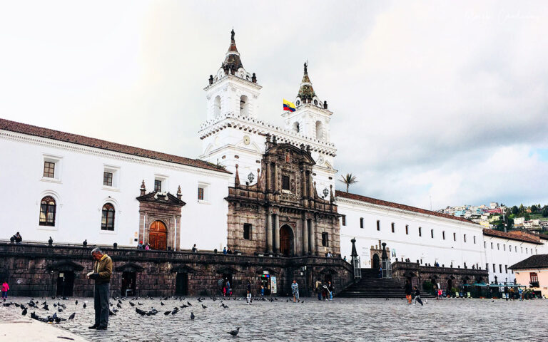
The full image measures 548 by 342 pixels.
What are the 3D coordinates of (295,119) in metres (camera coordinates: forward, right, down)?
(54.16, 2.39, -5.88)

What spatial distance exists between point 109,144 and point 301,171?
19.5m

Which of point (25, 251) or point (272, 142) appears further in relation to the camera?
point (272, 142)

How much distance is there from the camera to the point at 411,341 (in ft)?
33.6

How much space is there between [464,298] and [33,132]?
3755 cm

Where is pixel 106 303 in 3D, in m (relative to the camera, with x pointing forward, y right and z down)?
(11.12, -3.90, 3.09)

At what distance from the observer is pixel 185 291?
3403 centimetres

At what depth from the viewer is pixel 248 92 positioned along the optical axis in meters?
46.4

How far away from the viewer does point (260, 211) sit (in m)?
43.7

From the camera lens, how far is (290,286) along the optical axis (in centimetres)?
4134

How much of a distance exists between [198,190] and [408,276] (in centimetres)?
2357

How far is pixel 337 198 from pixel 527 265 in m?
33.4

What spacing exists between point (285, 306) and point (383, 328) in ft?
44.0

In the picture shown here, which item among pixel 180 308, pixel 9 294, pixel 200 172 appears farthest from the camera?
pixel 200 172

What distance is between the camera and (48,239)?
1215 inches

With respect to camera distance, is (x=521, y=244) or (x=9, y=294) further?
(x=521, y=244)

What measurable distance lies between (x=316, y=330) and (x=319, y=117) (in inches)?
1670

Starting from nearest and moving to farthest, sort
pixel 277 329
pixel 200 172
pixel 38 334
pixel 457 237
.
pixel 38 334 < pixel 277 329 < pixel 200 172 < pixel 457 237

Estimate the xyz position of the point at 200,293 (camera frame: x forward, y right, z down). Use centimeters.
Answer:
(3462, -537, 889)

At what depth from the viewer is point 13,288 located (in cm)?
2647

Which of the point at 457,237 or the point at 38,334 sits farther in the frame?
the point at 457,237

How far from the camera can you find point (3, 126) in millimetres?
30484

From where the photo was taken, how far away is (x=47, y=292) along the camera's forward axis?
90.6 feet
